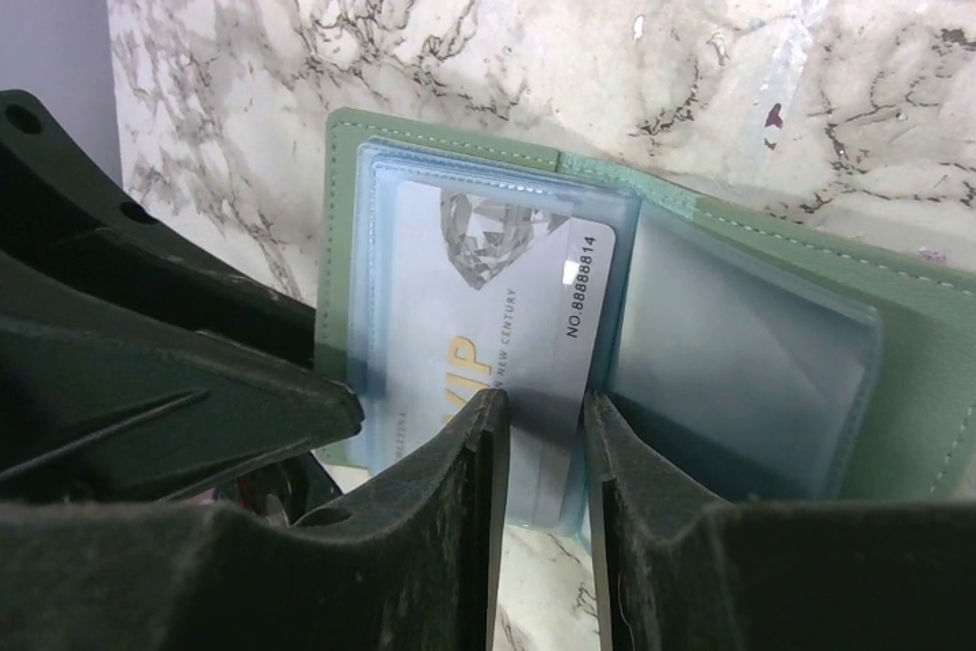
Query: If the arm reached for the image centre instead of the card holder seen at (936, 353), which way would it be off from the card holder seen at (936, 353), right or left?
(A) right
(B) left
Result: B
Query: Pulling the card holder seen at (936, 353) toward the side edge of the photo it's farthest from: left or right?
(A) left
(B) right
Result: A
